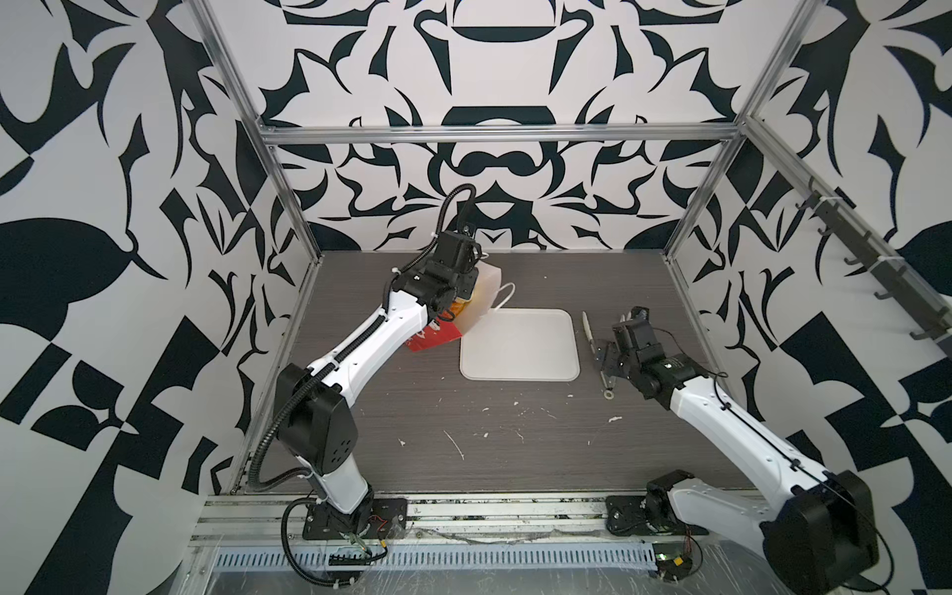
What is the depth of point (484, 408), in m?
0.894
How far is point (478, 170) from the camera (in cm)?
105.4
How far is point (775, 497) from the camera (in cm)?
43.3
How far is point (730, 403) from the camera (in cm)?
51.7
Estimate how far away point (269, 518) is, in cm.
76.3
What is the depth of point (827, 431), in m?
0.715
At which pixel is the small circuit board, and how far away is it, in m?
(673, 562), 0.711 m
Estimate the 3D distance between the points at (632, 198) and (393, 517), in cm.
104.1
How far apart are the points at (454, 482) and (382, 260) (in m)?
0.734
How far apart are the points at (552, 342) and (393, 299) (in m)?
0.572
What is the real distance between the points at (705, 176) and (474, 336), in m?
0.787
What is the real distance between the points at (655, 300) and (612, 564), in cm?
70.7
